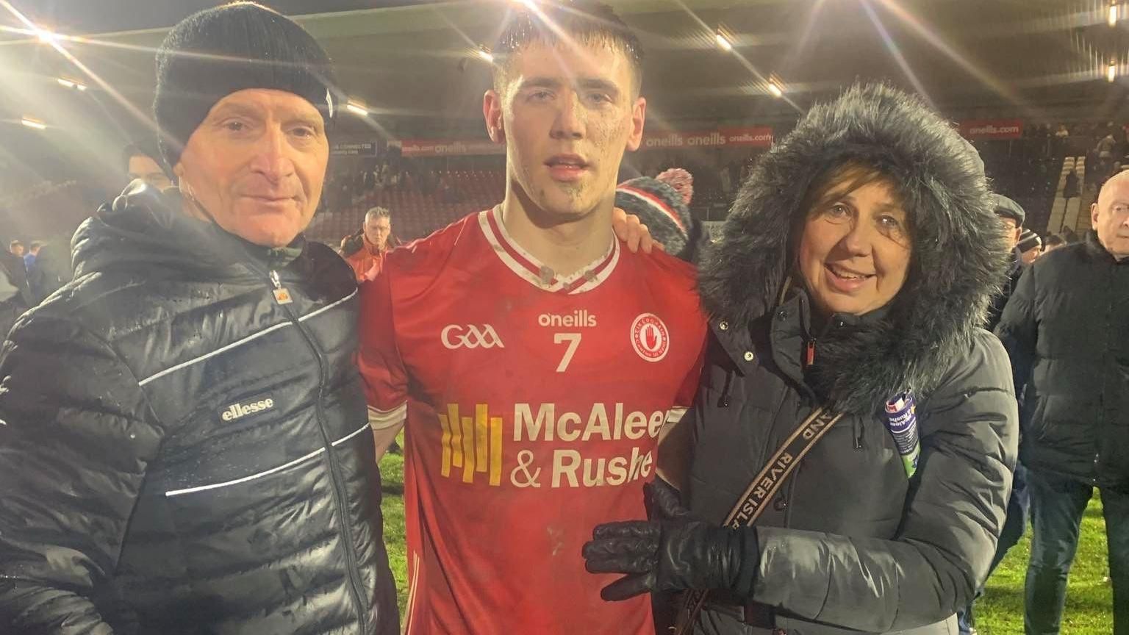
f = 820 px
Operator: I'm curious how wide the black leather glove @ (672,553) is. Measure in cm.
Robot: 11.7
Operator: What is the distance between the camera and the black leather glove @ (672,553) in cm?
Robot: 103.4
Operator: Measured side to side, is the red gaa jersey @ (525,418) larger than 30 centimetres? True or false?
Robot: True.
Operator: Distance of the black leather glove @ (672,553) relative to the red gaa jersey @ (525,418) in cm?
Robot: 25.6
